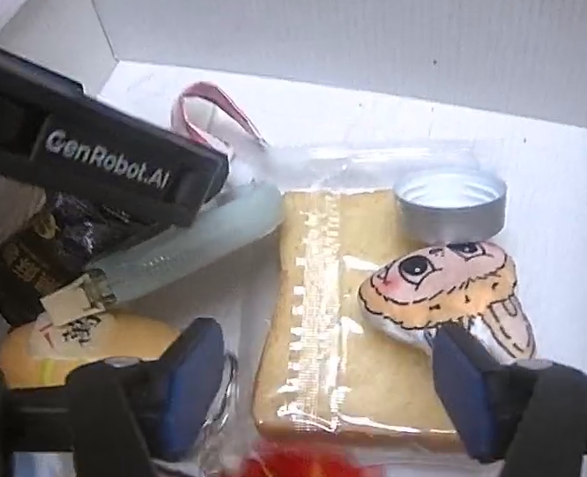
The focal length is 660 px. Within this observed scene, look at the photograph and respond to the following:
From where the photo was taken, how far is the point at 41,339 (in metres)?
0.208

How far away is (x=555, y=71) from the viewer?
0.267 m

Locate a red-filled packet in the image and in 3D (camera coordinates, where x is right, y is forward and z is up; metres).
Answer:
[300, 470], at (0.002, 0.220, -0.081)

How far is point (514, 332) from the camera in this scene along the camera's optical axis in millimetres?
190

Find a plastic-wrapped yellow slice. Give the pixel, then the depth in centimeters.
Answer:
[336,329], 22.9 centimeters

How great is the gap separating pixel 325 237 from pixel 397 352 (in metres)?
0.053

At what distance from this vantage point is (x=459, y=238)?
21.3 cm

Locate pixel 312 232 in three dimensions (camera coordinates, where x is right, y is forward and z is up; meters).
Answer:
(0.007, 0.251, 0.002)

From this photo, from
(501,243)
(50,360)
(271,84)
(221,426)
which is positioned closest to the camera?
(50,360)

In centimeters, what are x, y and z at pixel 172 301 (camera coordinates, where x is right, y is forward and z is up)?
(-4.4, 23.5, -2.3)

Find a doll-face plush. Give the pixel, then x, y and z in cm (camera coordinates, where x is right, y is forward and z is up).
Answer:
(433, 289), at (4.3, 20.0, -1.6)

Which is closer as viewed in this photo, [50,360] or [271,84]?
[50,360]

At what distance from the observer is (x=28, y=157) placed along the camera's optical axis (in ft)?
0.394

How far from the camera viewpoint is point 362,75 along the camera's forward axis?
309 millimetres

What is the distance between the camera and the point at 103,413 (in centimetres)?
8.2

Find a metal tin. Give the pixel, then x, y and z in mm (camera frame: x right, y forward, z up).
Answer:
(450, 201), at (52, 214, 12)

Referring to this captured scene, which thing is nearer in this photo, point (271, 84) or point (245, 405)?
point (245, 405)

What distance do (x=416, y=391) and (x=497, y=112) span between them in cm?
15.2

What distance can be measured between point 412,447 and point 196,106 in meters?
0.176

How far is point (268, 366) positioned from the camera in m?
0.227

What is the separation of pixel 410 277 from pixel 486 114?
0.132 meters
